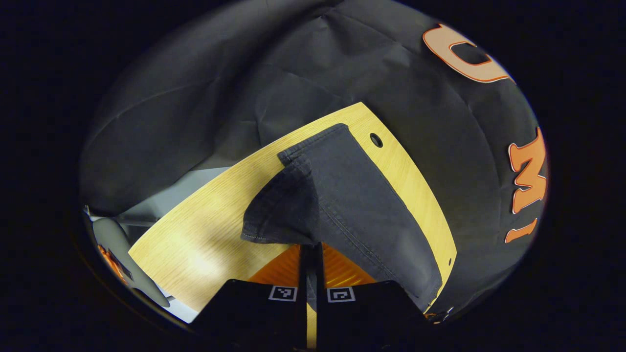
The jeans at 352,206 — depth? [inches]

12.3

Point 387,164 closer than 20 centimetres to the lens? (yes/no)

No

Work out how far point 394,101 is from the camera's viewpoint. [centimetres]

48.0

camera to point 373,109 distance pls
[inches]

22.5

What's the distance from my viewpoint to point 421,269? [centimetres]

35.6

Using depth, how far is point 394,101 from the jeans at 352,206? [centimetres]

50.1

